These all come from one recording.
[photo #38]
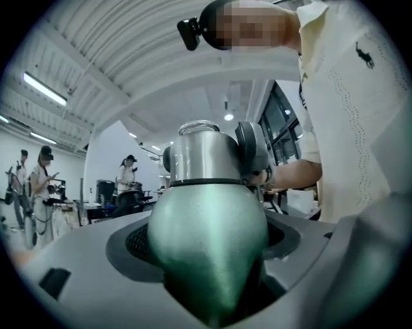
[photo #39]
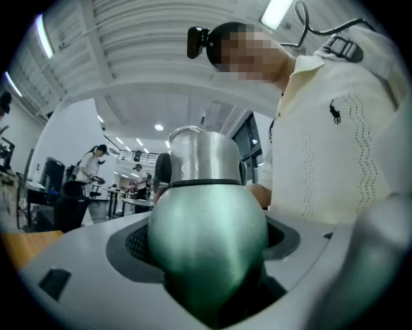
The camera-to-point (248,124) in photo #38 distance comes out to 74 mm.
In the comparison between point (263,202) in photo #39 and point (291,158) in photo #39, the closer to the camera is point (291,158) in photo #39.
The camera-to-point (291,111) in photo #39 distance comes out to 202 mm.
